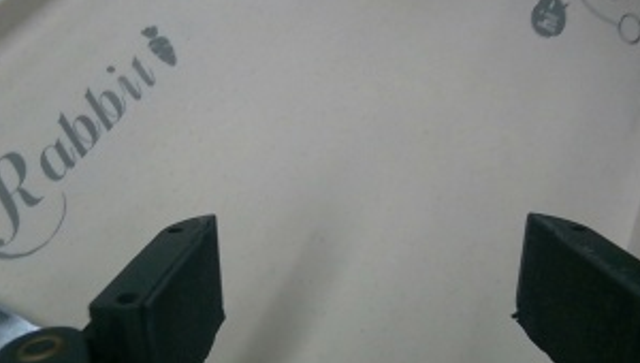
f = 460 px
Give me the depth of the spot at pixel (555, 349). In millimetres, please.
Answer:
~90 millimetres.
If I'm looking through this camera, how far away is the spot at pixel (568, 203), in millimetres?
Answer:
~202 millimetres.
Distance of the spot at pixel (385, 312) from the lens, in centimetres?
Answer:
~16.9 centimetres.
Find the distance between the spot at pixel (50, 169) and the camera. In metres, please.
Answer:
~0.165 metres.
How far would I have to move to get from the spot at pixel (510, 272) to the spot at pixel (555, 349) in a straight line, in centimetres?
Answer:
~10.0 centimetres.
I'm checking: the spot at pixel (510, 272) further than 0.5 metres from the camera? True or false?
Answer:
False.
